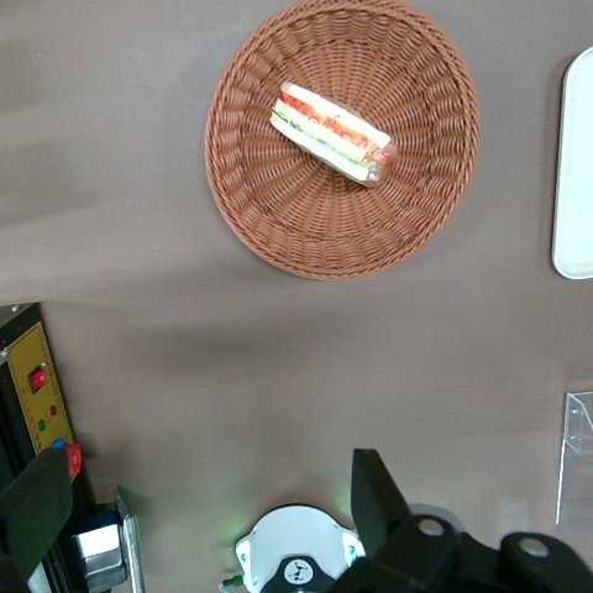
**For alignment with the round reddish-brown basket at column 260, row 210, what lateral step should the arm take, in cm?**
Right by 2.6 centimetres.

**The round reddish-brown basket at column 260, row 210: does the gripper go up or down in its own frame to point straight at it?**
Up.

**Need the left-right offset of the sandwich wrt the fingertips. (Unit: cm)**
Right by 9.6 centimetres.

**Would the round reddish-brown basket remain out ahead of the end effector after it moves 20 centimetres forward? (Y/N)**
Y.

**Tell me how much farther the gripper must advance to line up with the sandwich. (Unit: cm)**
33.4 centimetres.

